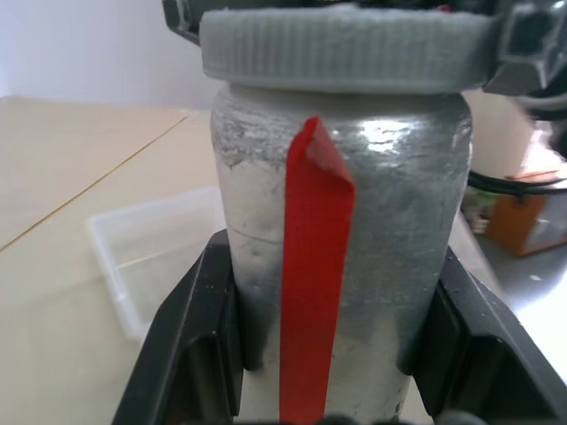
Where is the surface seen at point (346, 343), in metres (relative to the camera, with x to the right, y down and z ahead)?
(0.011, 0.023, 0.063)

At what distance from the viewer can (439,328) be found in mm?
65

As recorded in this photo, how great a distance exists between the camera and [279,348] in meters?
0.06

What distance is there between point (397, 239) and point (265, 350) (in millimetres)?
35

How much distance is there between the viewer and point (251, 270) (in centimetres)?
6.3

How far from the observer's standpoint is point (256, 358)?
73 millimetres

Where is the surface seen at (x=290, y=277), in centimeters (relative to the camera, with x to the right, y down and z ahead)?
(0.1, 1.0, 5.7)

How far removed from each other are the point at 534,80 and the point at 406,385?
0.211 feet

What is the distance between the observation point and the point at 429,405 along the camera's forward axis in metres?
0.07

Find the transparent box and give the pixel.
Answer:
(143, 258)

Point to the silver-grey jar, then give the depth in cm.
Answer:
(342, 258), 5.6 cm

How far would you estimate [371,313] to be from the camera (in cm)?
6.0

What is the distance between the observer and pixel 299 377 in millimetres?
66

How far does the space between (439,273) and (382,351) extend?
18mm

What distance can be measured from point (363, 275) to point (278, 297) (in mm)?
16

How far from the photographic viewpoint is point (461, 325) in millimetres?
60
